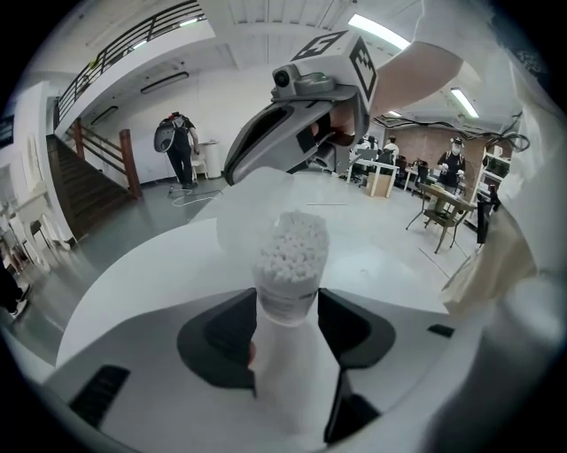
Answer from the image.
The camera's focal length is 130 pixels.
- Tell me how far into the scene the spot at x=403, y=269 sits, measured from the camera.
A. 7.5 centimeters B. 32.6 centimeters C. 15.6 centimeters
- C
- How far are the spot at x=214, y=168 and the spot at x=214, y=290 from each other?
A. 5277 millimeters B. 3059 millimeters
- B
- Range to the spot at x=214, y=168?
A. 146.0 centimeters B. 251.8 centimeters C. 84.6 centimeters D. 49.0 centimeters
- B
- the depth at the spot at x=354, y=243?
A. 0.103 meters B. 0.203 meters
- B
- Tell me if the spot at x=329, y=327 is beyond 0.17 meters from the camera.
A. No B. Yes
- A
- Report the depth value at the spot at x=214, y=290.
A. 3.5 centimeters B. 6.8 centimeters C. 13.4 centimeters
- C
